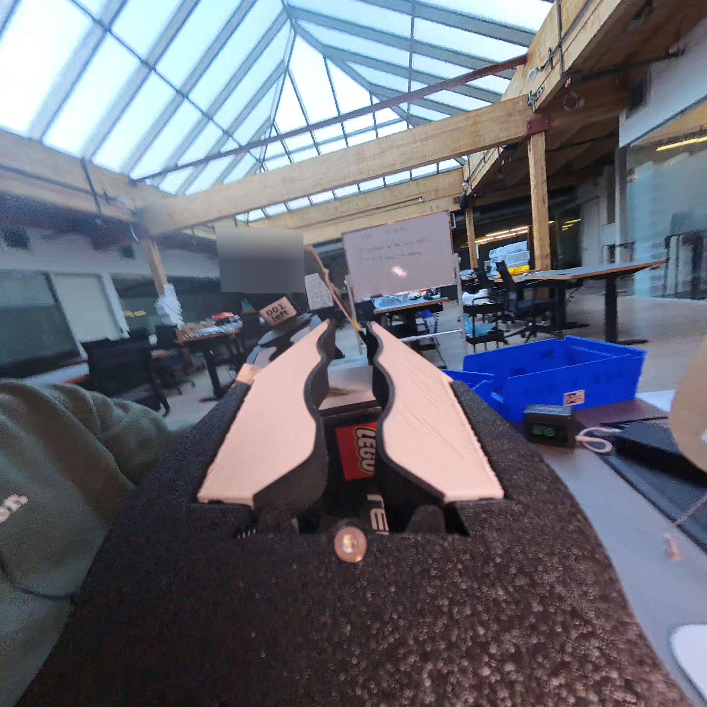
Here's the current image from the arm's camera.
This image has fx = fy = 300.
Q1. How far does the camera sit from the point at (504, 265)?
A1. 10.8 ft

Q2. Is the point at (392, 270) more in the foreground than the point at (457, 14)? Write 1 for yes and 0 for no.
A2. 1

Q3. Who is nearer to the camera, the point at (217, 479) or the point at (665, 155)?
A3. the point at (217, 479)

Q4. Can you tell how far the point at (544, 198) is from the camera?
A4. 15.5 ft

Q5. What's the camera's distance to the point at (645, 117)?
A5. 13.8 ft

